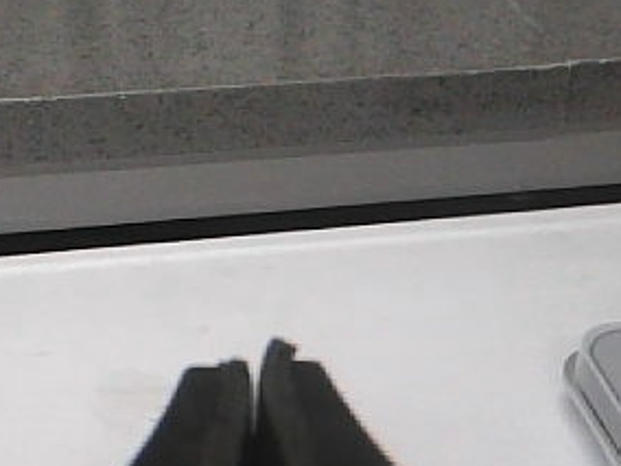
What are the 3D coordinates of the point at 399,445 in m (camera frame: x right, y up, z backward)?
(0.038, -0.092, -0.473)

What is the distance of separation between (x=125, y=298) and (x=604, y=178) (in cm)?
29.5

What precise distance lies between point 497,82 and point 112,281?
0.767 ft

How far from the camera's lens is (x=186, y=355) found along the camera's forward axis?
52.0 cm

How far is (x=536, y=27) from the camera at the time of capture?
0.63 metres

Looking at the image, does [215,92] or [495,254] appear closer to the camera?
[215,92]

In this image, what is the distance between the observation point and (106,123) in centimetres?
55.5

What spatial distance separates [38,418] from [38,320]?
0.237 ft

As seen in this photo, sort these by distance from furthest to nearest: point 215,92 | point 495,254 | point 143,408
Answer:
point 495,254, point 215,92, point 143,408

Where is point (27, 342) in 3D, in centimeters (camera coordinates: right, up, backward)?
(-13.9, -5.4, -52.4)

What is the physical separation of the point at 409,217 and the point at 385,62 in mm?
99

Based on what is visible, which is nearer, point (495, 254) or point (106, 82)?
point (106, 82)

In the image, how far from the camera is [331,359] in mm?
520

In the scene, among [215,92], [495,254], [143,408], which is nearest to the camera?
[143,408]

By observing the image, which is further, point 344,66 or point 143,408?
point 344,66

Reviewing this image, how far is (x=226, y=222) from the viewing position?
61.0 centimetres

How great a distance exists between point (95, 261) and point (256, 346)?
0.381ft

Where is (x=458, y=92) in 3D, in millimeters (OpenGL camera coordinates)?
(80, 76, -583)

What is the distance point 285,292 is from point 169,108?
11.4 cm

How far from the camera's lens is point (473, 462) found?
466 mm

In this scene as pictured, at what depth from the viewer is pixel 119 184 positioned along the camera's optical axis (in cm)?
58.1

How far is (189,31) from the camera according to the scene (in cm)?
62.3

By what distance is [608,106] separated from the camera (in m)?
0.61
